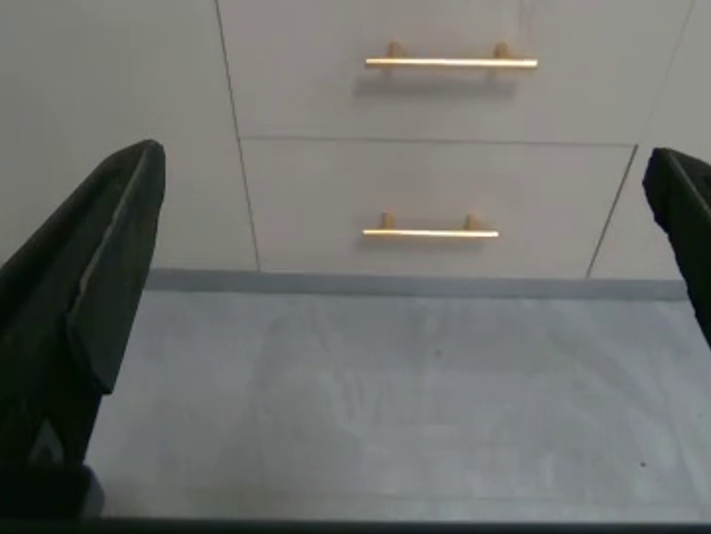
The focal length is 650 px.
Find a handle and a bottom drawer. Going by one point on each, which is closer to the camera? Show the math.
Handle: pixel (394, 62), depth: about 60.6 cm
Bottom drawer: pixel (534, 190), depth: about 75.4 cm
Compare the depths: 60.6 < 75.4
Answer: handle
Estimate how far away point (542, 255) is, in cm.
84.2
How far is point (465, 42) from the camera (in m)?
0.610
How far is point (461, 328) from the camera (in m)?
0.858
